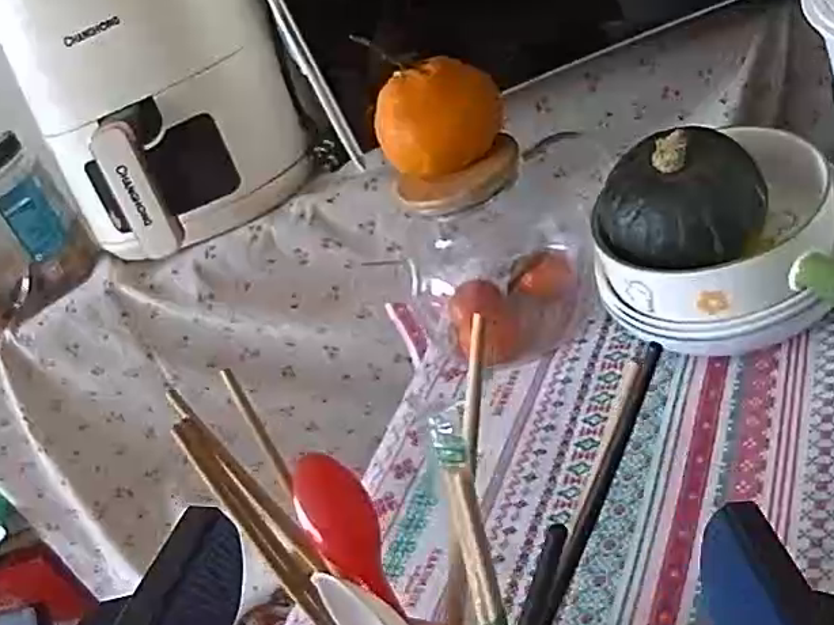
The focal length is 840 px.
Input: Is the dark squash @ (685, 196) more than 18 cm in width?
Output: Nope.
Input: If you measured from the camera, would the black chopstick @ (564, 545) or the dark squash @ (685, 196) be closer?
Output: The black chopstick.
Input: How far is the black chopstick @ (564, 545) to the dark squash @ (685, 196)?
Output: 26.3 cm.
